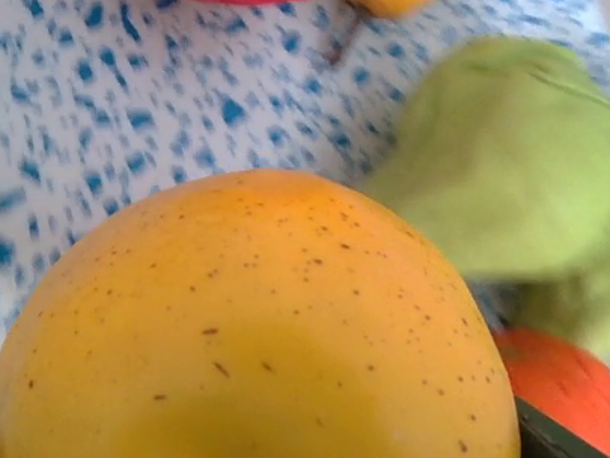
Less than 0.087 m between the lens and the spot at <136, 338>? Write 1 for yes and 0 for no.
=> 1
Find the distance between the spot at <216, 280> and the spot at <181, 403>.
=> ~0.014 m
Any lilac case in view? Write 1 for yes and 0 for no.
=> 0
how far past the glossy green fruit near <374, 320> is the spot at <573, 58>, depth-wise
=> no glossy green fruit visible
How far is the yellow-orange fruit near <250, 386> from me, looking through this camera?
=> ~0.063 m
